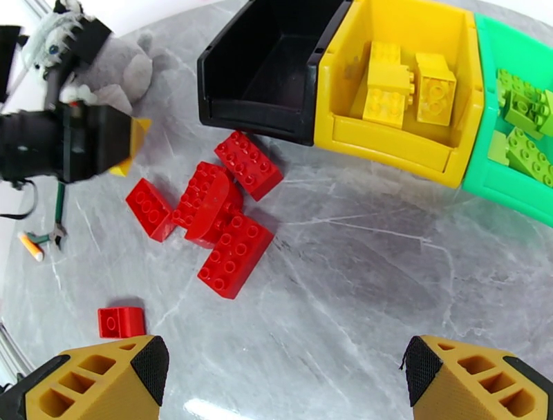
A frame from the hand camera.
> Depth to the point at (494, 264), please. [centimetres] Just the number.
18.3
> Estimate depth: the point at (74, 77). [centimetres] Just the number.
26.2
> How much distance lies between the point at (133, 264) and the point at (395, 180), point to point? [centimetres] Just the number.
26.6
